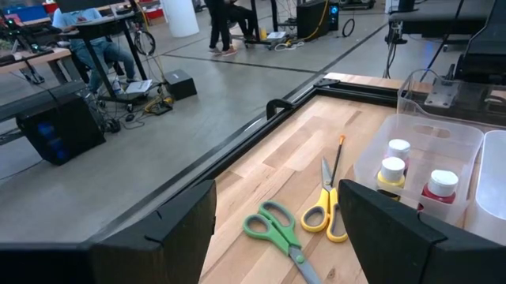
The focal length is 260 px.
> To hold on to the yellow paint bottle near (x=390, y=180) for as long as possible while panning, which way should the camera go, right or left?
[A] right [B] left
A
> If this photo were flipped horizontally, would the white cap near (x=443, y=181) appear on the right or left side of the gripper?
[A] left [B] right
A
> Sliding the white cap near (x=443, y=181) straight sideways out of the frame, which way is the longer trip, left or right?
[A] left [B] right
A
